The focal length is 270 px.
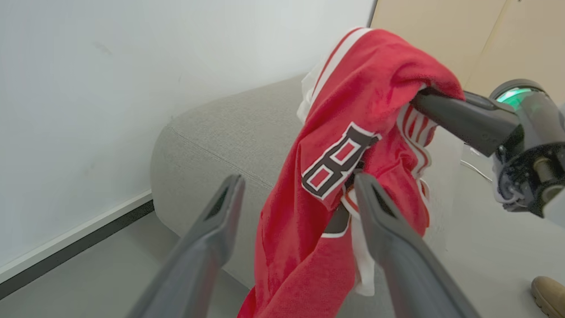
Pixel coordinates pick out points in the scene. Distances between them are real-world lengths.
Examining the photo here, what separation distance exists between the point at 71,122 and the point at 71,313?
0.37 metres

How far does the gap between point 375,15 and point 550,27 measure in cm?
81.0

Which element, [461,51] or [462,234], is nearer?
[462,234]

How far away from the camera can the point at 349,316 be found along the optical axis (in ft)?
1.25

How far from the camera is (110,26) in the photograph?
49.6 cm

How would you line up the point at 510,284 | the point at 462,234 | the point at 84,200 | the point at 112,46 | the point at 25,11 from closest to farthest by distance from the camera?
the point at 25,11 → the point at 112,46 → the point at 84,200 → the point at 510,284 → the point at 462,234

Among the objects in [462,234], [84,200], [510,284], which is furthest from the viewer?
[462,234]

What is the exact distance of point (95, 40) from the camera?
487mm

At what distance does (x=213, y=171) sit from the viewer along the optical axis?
18.52 inches

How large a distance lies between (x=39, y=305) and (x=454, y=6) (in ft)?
6.12

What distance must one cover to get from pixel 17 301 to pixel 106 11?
1.912 feet

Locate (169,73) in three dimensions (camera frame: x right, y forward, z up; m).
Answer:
(-0.261, 0.642, 0.199)

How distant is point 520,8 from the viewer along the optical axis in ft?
3.85

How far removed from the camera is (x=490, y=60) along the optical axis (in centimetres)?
132.4

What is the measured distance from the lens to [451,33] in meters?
1.36

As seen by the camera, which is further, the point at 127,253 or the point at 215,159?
the point at 127,253

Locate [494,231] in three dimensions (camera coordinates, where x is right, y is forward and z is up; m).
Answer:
(0.792, 0.972, -0.272)

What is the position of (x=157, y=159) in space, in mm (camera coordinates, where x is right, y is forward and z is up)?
(-246, 545, -2)

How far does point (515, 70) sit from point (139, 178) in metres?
1.71

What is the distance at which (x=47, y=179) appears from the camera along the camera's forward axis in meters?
0.52

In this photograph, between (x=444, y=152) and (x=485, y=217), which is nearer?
(x=444, y=152)

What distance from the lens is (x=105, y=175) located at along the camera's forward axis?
24.27 inches

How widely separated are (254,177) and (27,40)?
1.318 ft
